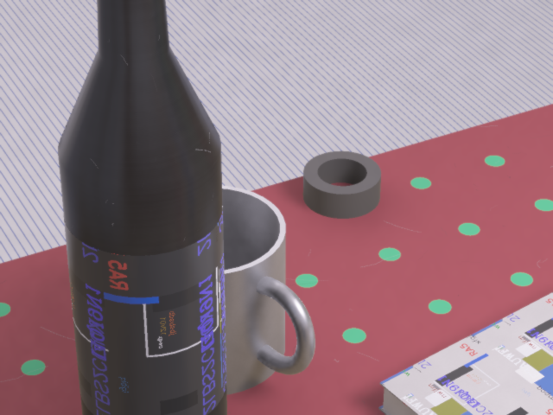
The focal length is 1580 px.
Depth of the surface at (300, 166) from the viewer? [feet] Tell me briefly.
Looks like 8.6 feet.
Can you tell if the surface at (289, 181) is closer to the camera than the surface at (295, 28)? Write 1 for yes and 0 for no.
1
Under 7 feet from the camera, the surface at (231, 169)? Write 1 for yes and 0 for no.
0
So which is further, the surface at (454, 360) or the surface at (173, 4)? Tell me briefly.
It's the surface at (173, 4).
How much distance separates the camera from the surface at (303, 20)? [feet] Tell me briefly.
About 9.9 feet.
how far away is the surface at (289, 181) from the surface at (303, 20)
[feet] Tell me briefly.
About 6.6 feet, straight-line.
